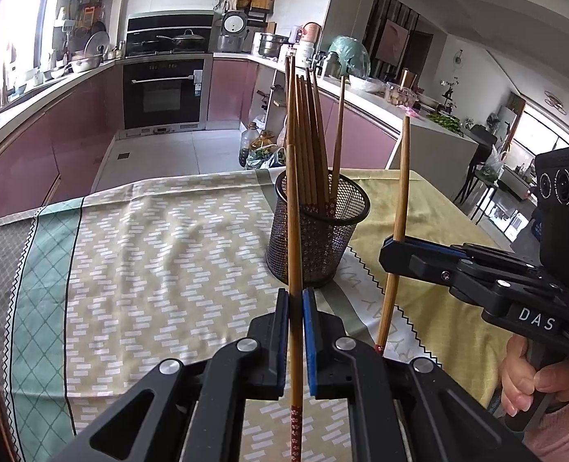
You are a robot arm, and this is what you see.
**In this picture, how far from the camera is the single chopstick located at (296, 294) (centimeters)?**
Approximately 11.6 cm

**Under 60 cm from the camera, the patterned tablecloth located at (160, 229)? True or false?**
True

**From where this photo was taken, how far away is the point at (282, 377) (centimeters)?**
Approximately 7.0 cm

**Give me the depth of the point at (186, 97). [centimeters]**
Approximately 195.9 cm

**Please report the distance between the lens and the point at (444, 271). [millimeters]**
Approximately 111 mm

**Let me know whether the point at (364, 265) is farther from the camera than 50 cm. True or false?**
False

